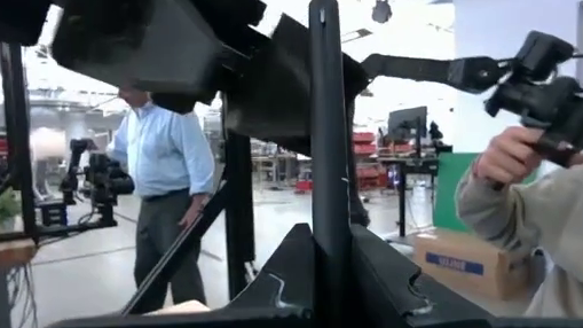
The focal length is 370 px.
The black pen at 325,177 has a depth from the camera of 9.1 cm.
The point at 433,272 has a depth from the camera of 307.1 cm.
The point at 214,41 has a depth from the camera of 16.6 cm.
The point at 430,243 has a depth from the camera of 310.1 cm.
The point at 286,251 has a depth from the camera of 8.4 cm.
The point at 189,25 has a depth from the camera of 16.3 cm.
